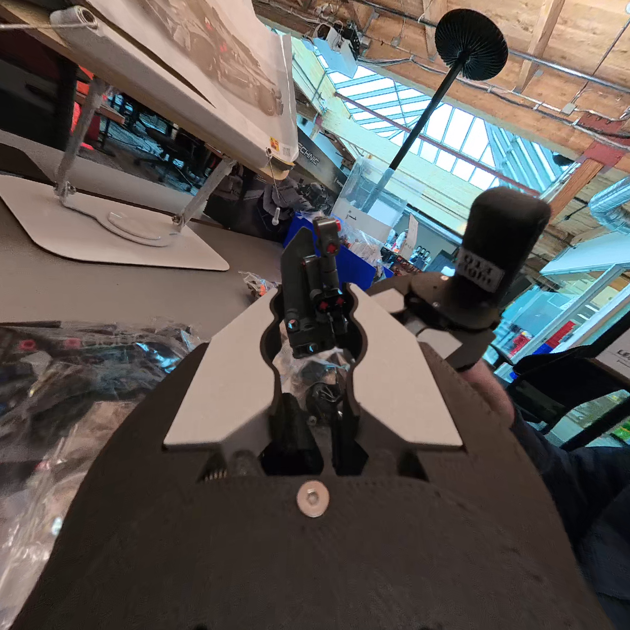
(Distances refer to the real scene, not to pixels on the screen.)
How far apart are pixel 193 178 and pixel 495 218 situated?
179.91 inches

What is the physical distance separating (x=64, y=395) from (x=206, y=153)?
423.1 cm

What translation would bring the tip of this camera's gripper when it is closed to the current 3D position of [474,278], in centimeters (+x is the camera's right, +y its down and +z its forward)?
(13.6, -1.6, 7.3)

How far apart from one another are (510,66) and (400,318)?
4.98 m

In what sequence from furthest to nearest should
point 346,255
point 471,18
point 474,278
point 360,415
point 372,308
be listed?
point 471,18, point 346,255, point 474,278, point 372,308, point 360,415

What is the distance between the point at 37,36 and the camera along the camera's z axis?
0.617 ft

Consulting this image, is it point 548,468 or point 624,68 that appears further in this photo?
point 624,68

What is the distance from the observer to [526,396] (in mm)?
1816

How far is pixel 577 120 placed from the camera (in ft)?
10.12

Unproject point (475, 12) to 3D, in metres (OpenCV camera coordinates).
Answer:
(0.737, -1.387, 1.212)

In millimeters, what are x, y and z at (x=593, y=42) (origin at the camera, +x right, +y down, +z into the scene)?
(2735, -2683, 2599)

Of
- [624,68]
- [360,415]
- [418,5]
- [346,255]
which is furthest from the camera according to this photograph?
[418,5]

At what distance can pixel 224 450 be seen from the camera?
0.06m

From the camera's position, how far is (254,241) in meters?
0.65

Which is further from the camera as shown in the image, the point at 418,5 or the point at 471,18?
the point at 418,5

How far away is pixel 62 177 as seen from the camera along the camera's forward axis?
28.5cm

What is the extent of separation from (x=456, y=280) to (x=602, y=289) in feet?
18.20

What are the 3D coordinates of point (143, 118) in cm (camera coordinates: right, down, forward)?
(-256.6, -294.5, 396.4)

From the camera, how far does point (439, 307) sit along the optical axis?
0.21 meters

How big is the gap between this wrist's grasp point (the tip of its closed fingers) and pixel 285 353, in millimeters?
160

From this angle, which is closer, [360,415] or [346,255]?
[360,415]

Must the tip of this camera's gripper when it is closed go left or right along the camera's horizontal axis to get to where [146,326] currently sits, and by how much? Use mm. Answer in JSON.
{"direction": "left", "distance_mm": 125}

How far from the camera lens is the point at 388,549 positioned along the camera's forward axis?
0.141 feet

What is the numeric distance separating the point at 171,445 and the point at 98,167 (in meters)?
0.62

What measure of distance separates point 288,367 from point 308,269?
0.582 feet

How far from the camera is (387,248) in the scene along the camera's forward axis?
4103mm

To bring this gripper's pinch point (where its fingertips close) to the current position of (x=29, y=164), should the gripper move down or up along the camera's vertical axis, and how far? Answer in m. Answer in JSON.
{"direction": "up", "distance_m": 0.185}
